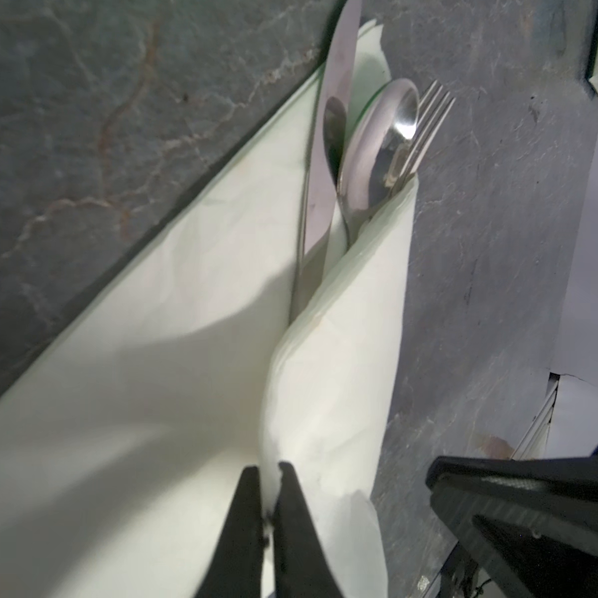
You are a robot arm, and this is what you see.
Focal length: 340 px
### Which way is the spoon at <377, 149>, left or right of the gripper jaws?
Looks like right.

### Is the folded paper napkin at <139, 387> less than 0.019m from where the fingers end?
Nope.

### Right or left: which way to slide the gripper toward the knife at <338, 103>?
It's right for the knife at <338, 103>.

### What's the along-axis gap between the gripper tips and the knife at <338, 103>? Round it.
I'd say 0.07m.

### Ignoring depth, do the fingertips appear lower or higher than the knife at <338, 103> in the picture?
The fingertips are lower in the picture.

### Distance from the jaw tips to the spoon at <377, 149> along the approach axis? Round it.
Looks like 0.06m.

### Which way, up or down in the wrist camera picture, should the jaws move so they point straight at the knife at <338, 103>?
Up, toward the knife at <338, 103>.

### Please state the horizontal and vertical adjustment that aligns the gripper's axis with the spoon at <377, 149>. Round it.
It's 0.04m right and 0.08m up.

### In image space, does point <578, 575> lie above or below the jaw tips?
Point <578, 575> appears below the jaw tips in the photo.

